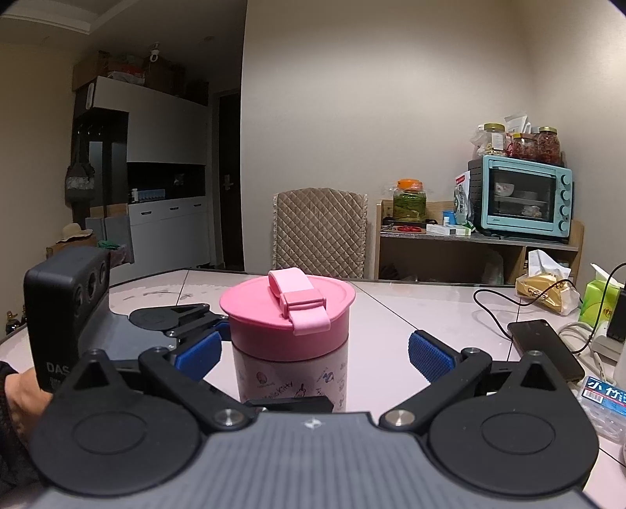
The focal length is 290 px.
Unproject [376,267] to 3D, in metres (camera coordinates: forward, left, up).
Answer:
(1.038, -0.222, -0.008)

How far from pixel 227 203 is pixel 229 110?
1077 mm

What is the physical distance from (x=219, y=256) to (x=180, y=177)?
1.016m

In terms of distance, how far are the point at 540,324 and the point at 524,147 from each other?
0.909m

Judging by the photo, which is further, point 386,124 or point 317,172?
point 317,172

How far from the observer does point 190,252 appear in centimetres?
286.3

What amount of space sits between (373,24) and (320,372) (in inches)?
64.49

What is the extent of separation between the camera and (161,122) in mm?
2206

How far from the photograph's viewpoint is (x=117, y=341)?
155mm

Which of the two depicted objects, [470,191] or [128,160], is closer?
[470,191]

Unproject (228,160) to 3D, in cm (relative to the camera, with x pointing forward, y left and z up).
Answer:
(304.1, 96.9, 116.7)

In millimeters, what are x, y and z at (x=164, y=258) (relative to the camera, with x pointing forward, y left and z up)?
(2481, 1397, 59)

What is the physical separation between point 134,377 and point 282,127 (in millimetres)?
1500

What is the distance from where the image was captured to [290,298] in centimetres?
16.3

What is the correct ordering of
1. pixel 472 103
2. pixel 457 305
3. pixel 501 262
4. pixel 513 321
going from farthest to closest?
pixel 472 103, pixel 501 262, pixel 457 305, pixel 513 321

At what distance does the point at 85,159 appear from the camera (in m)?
1.752

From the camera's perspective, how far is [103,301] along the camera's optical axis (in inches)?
6.63

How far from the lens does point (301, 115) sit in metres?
1.336

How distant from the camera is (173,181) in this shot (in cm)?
277.1

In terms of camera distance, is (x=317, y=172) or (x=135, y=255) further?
(x=135, y=255)

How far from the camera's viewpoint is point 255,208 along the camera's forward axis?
1.524m

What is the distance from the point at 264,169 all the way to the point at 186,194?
6.130ft

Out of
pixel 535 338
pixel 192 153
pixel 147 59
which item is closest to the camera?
pixel 535 338
